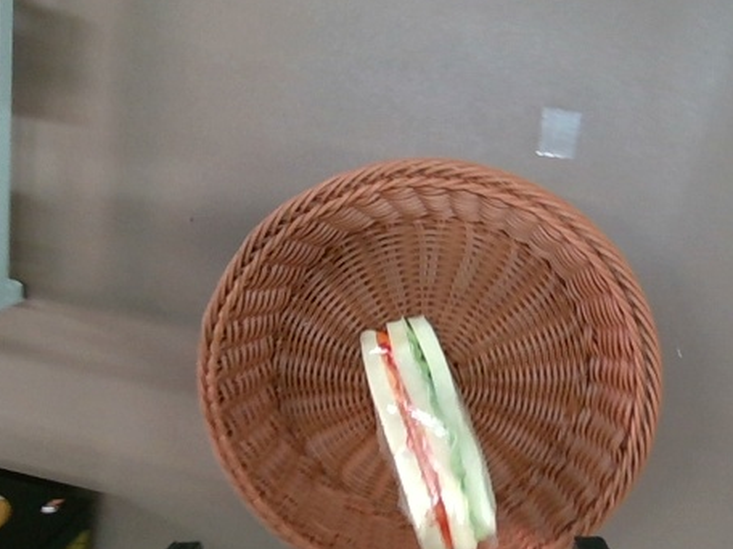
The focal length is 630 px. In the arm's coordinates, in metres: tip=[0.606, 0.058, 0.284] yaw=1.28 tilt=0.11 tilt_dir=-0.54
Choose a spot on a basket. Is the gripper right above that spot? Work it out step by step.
Basket: at (531, 360)
Going straight down, the gripper lands at: (420, 291)
Gap right in the picture ≈ 0.075 m
Gap up in the picture ≈ -0.049 m
Picture right, in the arm's axes = (cos(yaw), sin(yaw)) = (cos(1.28), sin(1.28)) = (0.287, 0.958)
Picture up, in the arm's axes = (-sin(yaw), cos(yaw)) = (-0.958, 0.287)
Move = gap right × picture right + gap up × picture up = 0.075 × (0.287, 0.958) + (-0.049) × (-0.958, 0.287) = (0.068, 0.058) m
New position = tip + move = (0.606, 0.058) + (0.068, 0.058) = (0.674, 0.116) m
Length of the move = √(0.068² + 0.058²) = 0.089 m
Lined up (within 0.02 m)? 0.089 ≥ 0.02, so no
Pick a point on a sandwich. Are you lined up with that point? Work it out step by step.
Sandwich: at (426, 439)
Going straight down, the gripper lands at: (420, 291)
Gap right in the picture ≈ 0.004 m
Gap up in the picture ≈ -0.074 m
Picture right, in the arm's axes = (cos(yaw), sin(yaw)) = (cos(1.28), sin(1.28)) = (0.287, 0.958)
Picture up, in the arm's axes = (-sin(yaw), cos(yaw)) = (-0.958, 0.287)
Move = gap right × picture right + gap up × picture up = 0.004 × (0.287, 0.958) + (-0.074) × (-0.958, 0.287) = (0.072, -0.017) m
New position = tip + move = (0.606, 0.058) + (0.072, -0.017) = (0.678, 0.041) m
Length of the move = √(0.072² + (-0.017)²) = 0.074 m
Lined up (within 0.02 m)? 0.074 ≥ 0.02, so no
